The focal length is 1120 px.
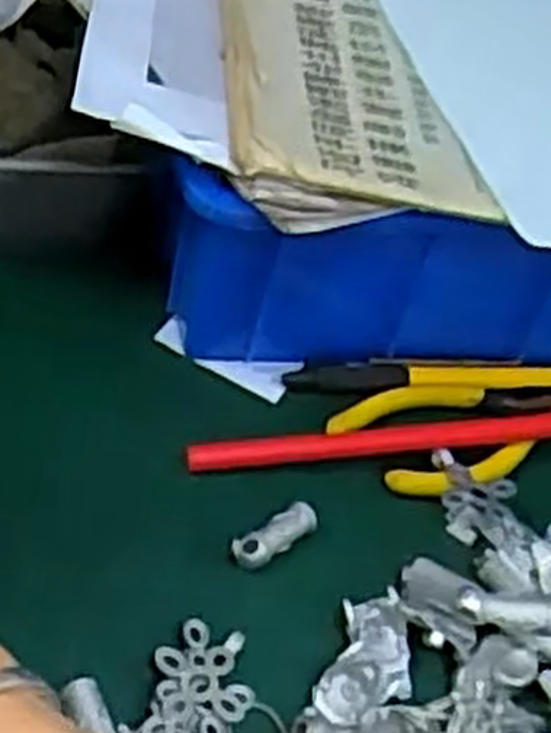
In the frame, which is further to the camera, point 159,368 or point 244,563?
point 159,368

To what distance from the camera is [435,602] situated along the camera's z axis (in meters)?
0.362

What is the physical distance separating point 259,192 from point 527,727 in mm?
177

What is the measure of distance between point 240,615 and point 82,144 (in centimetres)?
17.4

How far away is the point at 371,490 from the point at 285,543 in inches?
1.72

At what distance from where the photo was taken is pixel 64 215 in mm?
441

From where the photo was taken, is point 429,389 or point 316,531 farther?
point 429,389

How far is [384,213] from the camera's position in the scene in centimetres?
36.8

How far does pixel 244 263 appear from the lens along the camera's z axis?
41.0 centimetres

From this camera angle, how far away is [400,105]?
40.5cm

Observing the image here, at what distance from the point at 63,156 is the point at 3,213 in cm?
5.5

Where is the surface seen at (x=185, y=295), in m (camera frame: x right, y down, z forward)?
(-0.035, -0.027, 0.429)

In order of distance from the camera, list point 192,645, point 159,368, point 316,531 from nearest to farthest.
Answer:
point 192,645, point 316,531, point 159,368

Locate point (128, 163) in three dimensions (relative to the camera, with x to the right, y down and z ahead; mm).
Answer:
(-53, -74, 404)

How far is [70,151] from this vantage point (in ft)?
1.307

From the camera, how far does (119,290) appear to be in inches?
17.46

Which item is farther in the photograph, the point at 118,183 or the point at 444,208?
the point at 118,183

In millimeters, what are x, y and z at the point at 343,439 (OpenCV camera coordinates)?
(24, 26, 402)

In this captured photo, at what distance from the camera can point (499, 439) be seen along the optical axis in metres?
0.419

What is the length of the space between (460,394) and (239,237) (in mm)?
107

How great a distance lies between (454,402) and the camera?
0.438 meters

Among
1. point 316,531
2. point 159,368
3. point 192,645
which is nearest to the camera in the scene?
point 192,645

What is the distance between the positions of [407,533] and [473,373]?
0.080 meters
